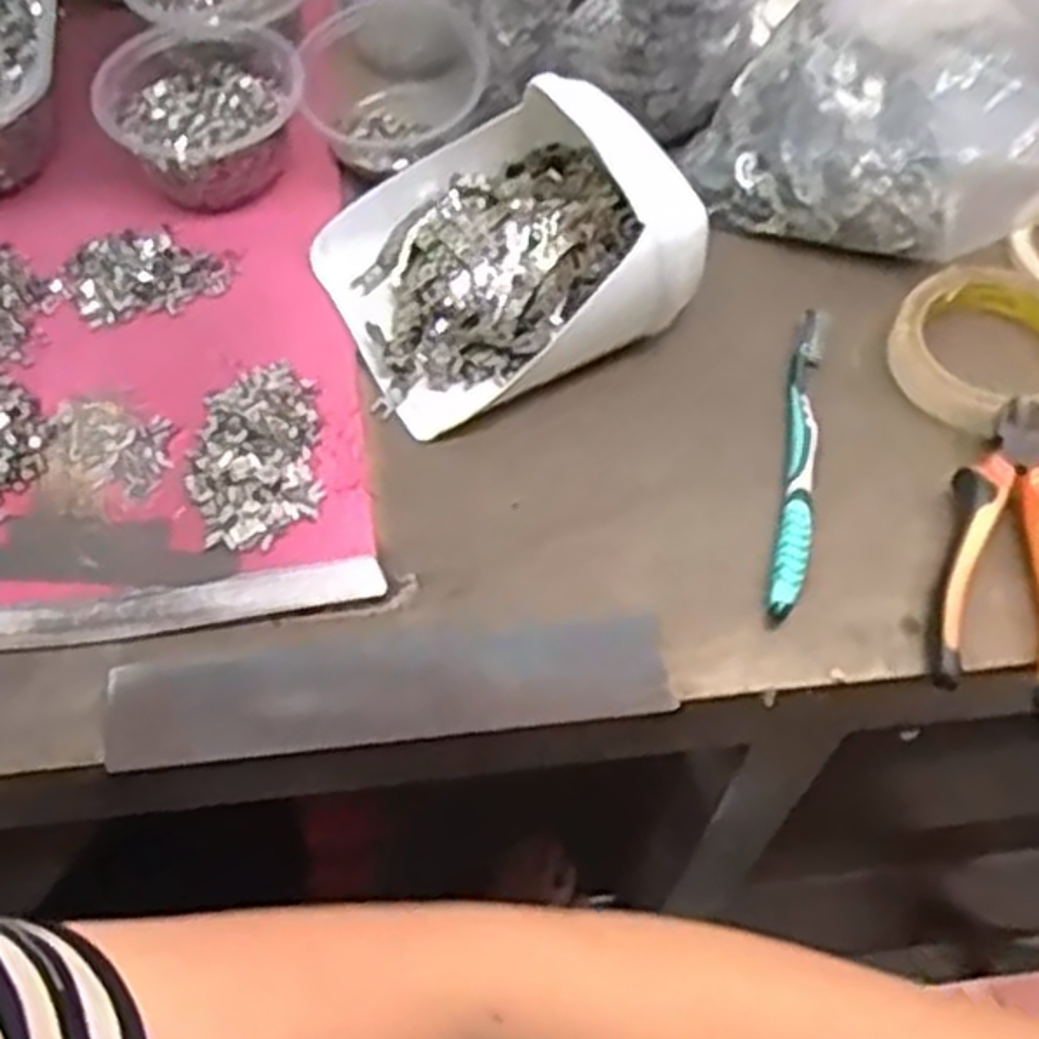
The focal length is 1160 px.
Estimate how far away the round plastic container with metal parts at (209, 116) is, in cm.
68.0
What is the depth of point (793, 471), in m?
0.56
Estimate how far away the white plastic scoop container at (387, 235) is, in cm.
60.6
